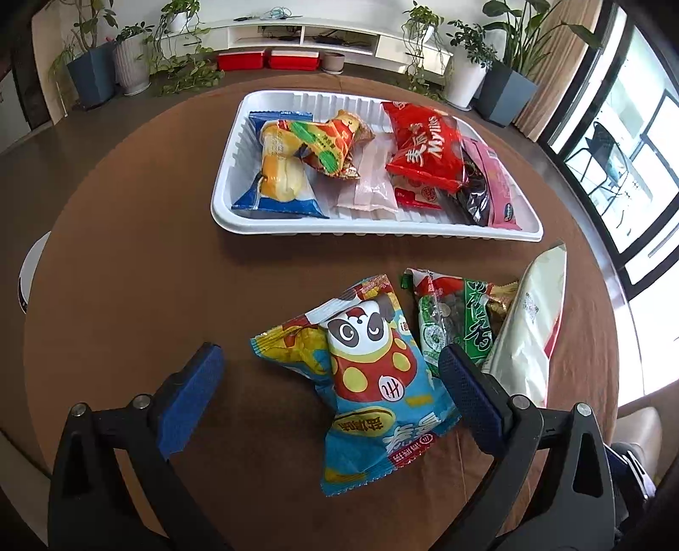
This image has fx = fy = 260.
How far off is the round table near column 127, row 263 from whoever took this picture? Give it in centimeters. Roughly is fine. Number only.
15

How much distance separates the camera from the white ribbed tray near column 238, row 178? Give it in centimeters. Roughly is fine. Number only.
17

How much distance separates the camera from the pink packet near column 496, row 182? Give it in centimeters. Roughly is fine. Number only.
21

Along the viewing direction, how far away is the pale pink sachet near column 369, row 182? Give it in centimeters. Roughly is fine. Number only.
19

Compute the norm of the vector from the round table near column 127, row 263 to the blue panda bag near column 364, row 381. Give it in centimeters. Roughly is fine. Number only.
18

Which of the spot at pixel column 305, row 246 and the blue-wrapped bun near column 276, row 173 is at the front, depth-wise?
blue-wrapped bun near column 276, row 173

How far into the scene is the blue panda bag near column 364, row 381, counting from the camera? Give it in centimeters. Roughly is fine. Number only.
11

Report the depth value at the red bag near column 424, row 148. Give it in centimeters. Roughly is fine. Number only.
18

